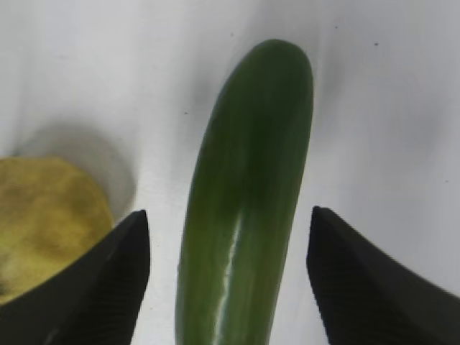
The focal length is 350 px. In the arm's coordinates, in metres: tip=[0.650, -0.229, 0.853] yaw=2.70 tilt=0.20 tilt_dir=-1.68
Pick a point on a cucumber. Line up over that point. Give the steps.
Cucumber: pixel (247, 195)
Spot straight below the gripper: (229, 217)
Offset right in the picture ≈ 0.006 m
Offset up in the picture ≈ 0.008 m
Picture right, in the arm's axes = (cos(yaw), sin(yaw)) = (cos(2.70), sin(2.70)) = (-0.904, 0.427)
Picture up, in the arm's axes = (-sin(yaw), cos(yaw)) = (-0.427, -0.904)
Move = offset right · picture right + offset up · picture up = 0.006 · (-0.904, 0.427) + 0.008 · (-0.427, -0.904) = (-0.009, -0.005) m
New position = tip + move = (0.650, -0.229) + (-0.009, -0.005) = (0.641, -0.234) m
Distance to move = √((-0.009)² + (-0.005)²) = 0.010 m
Lined up before the move (within 0.02 m)? 0.010 < 0.02, so yes
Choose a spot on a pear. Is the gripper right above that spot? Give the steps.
Pear: pixel (47, 215)
Spot straight below the gripper: (229, 217)
Offset right in the picture ≈ -0.067 m
Offset up in the picture ≈ 0.003 m
Picture right, in the arm's axes = (cos(yaw), sin(yaw)) = (cos(2.70), sin(2.70)) = (-0.904, 0.427)
Picture up, in the arm's axes = (-sin(yaw), cos(yaw)) = (-0.427, -0.904)
Move = offset right · picture right + offset up · picture up = -0.067 · (-0.904, 0.427) + 0.003 · (-0.427, -0.904) = (0.059, -0.031) m
New position = tip + move = (0.650, -0.229) + (0.059, -0.031) = (0.709, -0.260) m
Distance to move = √(0.059² + (-0.031)²) = 0.067 m
Lined up (within 0.02 m)? 0.067 ≥ 0.02, so no
